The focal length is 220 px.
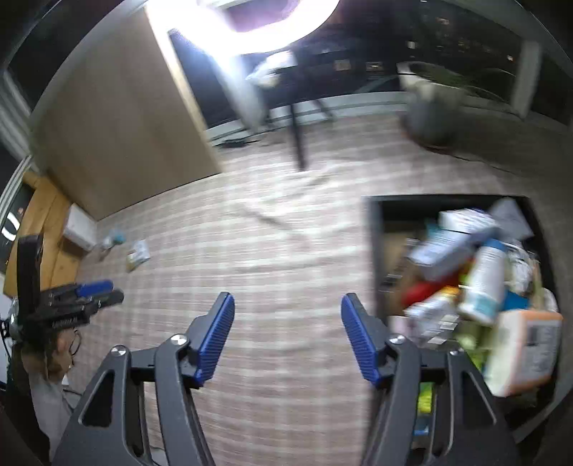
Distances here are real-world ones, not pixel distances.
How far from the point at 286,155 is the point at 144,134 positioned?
0.31 metres

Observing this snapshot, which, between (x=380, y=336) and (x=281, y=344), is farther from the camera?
(x=281, y=344)

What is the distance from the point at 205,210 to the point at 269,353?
285mm

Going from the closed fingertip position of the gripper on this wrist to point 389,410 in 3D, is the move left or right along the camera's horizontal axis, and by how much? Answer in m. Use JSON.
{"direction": "right", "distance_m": 0.028}

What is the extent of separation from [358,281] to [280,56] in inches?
14.78

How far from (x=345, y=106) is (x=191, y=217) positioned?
1.410 ft

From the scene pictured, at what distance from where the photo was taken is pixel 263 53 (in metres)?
0.28

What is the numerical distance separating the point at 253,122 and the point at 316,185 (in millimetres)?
249

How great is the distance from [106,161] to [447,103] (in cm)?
73.7

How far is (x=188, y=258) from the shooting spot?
1.182 feet

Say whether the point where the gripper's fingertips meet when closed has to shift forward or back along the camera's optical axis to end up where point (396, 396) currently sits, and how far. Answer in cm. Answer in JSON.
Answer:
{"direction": "back", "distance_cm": 8.3}

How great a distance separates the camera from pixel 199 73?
36.7 centimetres

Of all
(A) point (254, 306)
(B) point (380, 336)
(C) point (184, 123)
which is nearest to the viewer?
(B) point (380, 336)

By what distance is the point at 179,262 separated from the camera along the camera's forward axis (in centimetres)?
36.2

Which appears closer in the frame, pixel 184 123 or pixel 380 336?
pixel 380 336

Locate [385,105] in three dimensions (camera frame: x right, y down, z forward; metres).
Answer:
(0.236, -0.318, 0.424)

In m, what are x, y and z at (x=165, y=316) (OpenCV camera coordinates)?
(-0.206, 0.135, 0.317)

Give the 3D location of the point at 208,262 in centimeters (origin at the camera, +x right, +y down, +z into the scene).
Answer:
(-12.9, 4.1, 34.6)

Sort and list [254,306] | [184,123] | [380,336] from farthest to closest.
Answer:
[184,123], [254,306], [380,336]

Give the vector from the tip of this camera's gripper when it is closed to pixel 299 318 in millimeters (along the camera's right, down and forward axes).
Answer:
(15, 68, 142)

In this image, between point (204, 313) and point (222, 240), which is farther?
point (222, 240)

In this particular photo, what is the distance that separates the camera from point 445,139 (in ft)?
1.10

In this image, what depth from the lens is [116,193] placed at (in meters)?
0.46

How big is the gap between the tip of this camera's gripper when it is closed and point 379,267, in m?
0.14

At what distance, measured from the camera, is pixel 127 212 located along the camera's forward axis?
1.614 feet

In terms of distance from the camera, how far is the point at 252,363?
0.26m

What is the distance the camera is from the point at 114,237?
43.8 cm
